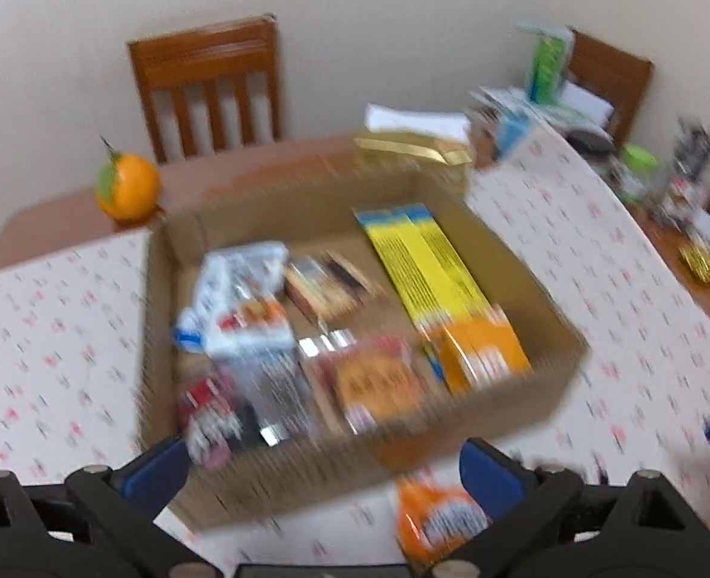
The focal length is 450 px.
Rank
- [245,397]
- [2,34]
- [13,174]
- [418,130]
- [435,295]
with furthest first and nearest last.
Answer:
1. [13,174]
2. [2,34]
3. [418,130]
4. [435,295]
5. [245,397]

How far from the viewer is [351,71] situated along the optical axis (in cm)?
121.4

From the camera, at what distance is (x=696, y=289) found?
1.330ft

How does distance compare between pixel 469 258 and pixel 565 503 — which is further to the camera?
pixel 469 258

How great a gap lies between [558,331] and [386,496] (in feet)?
0.482

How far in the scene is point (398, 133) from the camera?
503 millimetres

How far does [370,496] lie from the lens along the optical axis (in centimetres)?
24.7

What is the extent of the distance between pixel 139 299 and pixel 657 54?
56.55 inches

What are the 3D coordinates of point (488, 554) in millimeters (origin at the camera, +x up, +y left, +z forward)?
(-42, -23, 61)

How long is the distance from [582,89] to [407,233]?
4.174 feet

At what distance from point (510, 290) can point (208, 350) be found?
215 mm

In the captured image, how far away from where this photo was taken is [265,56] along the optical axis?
1048 mm

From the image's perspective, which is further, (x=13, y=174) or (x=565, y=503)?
(x=13, y=174)

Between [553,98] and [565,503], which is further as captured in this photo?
[553,98]

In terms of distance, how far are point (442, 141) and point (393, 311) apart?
256mm

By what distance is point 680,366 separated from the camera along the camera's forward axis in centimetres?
32.1

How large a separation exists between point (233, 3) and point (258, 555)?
1216mm

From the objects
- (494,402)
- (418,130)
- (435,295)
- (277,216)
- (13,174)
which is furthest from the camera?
(13,174)

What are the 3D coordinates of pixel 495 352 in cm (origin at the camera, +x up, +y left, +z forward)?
(-3.8, -8.8, 26.9)

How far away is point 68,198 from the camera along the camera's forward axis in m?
0.539

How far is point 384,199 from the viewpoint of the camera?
0.420 metres

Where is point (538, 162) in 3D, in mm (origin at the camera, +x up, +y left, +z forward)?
(164, -234, 523)

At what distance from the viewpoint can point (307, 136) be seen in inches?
51.24
